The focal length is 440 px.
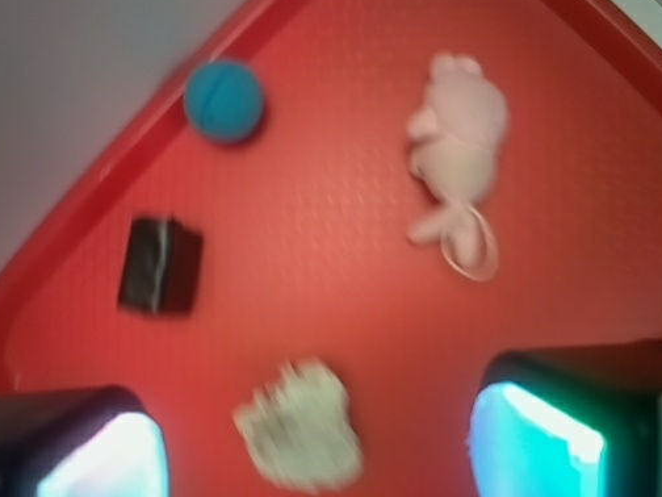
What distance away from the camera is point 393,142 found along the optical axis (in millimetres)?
233

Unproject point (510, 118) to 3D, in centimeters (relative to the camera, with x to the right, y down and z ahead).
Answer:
(9.5, -6.9, 22.9)

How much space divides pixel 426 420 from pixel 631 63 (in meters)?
0.22

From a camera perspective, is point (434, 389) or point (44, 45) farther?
point (434, 389)

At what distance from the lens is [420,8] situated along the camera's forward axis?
0.23 meters

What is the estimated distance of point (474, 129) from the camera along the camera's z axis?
0.20m

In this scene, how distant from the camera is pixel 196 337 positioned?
0.24 m

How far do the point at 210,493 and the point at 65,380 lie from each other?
4.25 inches

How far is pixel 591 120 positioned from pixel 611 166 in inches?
1.04

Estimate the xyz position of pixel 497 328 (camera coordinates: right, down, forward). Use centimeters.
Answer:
(8.7, 4.2, 22.7)

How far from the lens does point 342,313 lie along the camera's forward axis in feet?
0.76

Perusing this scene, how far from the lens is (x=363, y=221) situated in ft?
0.76

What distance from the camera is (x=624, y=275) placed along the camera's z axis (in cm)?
22.3

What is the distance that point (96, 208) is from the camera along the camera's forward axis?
0.786 feet

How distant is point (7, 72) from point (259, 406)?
0.19 meters

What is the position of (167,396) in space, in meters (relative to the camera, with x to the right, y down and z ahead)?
(-0.092, 0.083, 0.237)

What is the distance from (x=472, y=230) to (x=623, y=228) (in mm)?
86

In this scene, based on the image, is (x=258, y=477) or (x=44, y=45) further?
(x=258, y=477)

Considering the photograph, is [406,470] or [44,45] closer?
[44,45]

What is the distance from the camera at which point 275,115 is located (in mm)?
238

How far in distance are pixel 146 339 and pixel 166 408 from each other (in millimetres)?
40
